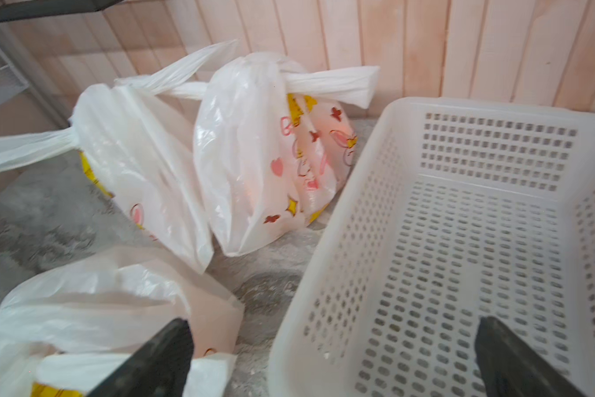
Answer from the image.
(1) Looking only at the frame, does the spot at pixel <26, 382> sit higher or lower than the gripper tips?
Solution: lower
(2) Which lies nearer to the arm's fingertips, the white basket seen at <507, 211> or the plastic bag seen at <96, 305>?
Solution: the plastic bag
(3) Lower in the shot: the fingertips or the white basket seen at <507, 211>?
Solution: the fingertips
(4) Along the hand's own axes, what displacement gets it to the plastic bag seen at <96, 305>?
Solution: 204 mm to the left; 121 mm down; 110 mm forward
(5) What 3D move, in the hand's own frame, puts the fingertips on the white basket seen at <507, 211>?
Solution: 214 mm to the right; 125 mm down; 249 mm forward
